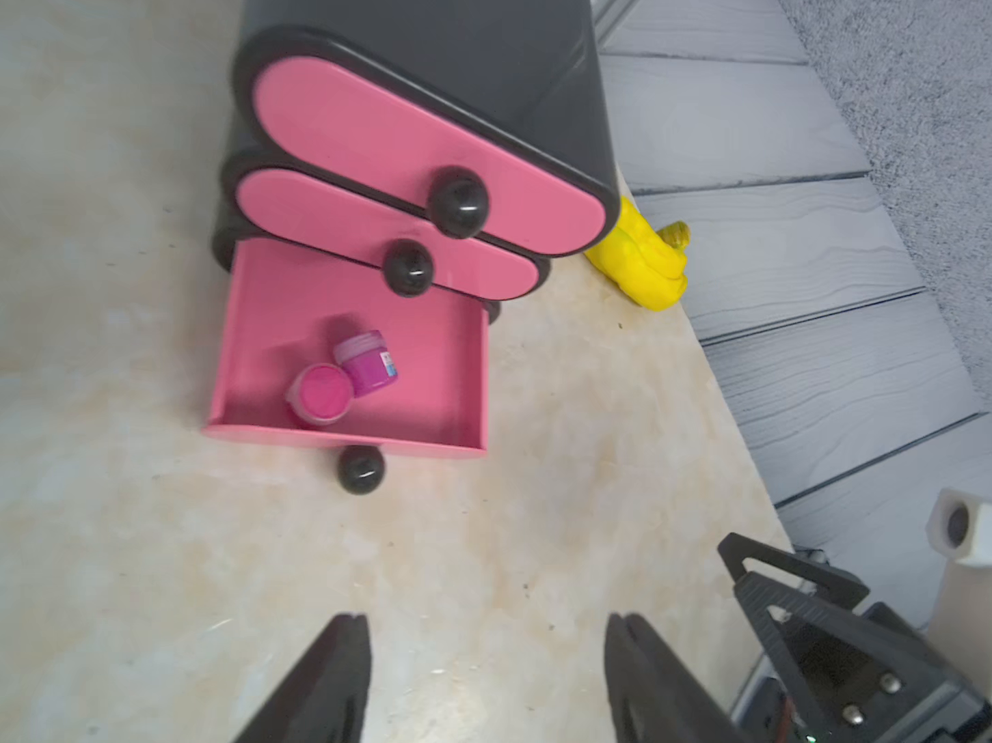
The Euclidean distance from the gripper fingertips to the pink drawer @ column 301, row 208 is 19cm.
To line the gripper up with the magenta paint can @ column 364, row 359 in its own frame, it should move 7cm to the left and 4cm down.
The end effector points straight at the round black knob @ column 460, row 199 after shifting 0cm to the left and 5cm up.
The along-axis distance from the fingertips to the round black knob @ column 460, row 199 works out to 15cm.
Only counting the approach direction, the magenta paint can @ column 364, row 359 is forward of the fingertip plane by 20cm.
